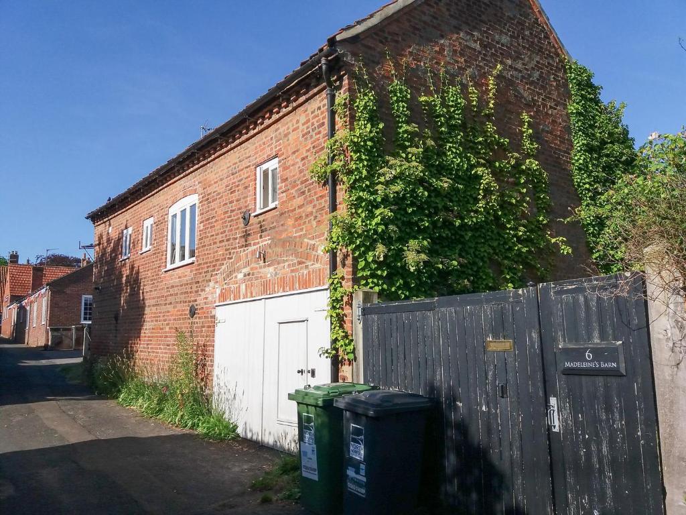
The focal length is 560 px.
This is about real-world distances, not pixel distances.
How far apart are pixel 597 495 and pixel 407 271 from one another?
398cm

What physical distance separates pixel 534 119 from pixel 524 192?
1.86m

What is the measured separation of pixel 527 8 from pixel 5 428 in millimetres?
13259

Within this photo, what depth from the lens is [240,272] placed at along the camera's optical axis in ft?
34.0

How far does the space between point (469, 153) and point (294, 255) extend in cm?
335

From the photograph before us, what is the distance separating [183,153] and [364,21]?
5588 mm

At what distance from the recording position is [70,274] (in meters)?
35.9

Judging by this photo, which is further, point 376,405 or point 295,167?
point 295,167

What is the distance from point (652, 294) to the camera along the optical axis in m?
4.19

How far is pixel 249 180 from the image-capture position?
34.4 ft

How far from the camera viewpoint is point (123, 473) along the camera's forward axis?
7.71 metres

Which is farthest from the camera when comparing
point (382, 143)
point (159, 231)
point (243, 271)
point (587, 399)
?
point (159, 231)

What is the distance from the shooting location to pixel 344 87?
27.3ft

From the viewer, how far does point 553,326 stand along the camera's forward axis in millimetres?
4887

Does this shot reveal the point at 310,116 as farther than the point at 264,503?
Yes

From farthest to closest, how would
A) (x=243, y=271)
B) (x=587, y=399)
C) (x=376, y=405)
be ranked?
(x=243, y=271) → (x=376, y=405) → (x=587, y=399)

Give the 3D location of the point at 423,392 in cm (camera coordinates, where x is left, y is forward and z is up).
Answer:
(-89, 615, -148)

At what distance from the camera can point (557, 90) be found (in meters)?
11.6

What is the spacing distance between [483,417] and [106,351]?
1437cm

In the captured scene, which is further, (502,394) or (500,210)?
(500,210)

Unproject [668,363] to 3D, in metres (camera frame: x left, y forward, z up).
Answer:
(-2.37, 4.08, -0.77)

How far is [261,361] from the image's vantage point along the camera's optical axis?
9.46 metres

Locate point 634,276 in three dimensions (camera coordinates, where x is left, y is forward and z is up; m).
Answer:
(-2.25, 4.31, -0.15)
